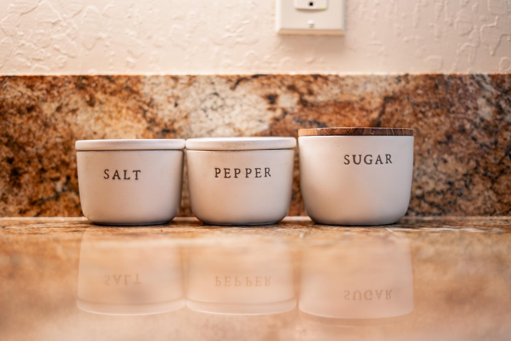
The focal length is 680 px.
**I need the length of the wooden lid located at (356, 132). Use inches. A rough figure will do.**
4

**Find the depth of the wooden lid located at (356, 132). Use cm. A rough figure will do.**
60

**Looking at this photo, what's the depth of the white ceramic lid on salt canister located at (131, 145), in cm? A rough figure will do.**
60

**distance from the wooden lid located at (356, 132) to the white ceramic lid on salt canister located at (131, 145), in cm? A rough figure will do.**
20

